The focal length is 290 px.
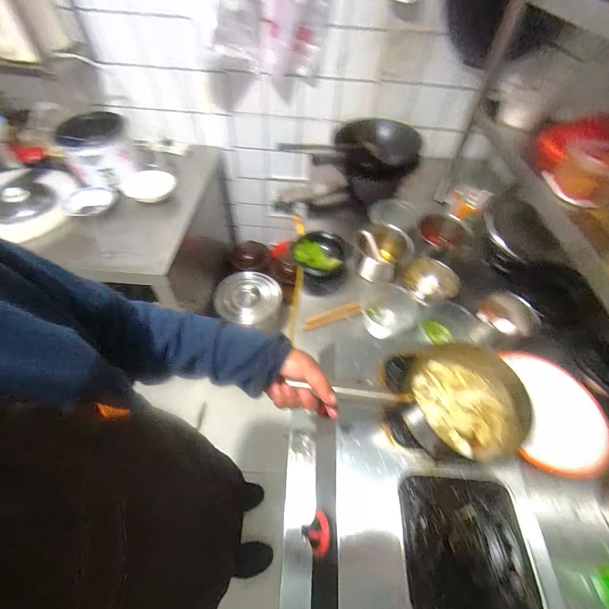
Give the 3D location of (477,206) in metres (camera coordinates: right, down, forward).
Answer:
(0.548, -0.310, 0.931)

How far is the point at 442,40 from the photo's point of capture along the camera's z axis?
1.015 meters

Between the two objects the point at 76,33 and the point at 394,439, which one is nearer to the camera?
the point at 394,439

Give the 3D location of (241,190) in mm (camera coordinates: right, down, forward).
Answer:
(-327, -590, 1516)

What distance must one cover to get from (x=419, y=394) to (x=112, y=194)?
1.166m

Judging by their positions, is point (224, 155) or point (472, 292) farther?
point (224, 155)

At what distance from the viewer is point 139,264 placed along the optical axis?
910mm

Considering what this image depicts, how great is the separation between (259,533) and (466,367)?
1071 mm

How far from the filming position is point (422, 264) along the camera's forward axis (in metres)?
0.861

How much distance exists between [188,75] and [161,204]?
50.4 cm

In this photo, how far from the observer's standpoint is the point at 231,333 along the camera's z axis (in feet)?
1.318

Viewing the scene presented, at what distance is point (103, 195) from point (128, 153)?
0.193 metres

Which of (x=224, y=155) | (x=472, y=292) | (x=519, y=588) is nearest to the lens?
(x=519, y=588)

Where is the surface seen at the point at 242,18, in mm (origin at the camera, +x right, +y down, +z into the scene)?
(-204, -932, 959)

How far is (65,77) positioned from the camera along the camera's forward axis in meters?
1.119

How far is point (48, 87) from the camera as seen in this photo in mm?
1084

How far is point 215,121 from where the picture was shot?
4.062 ft

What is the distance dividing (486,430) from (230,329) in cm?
43.6

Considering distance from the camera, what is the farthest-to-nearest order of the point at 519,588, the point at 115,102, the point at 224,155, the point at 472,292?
1. the point at 224,155
2. the point at 115,102
3. the point at 472,292
4. the point at 519,588

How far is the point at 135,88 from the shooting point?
1.100 meters

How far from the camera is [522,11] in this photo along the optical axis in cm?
77.5

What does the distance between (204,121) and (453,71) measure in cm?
97.7

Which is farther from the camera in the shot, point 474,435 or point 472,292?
point 472,292
